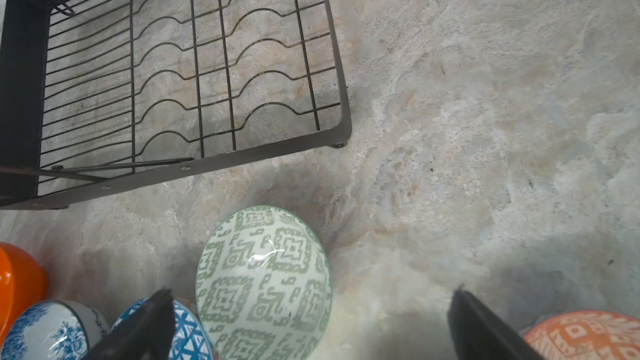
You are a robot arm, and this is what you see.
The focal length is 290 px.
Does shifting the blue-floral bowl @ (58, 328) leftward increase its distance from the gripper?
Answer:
yes
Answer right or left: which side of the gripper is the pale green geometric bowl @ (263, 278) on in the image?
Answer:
left
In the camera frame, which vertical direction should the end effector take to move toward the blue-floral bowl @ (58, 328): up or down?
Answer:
down
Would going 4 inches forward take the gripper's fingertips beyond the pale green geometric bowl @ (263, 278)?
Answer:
no
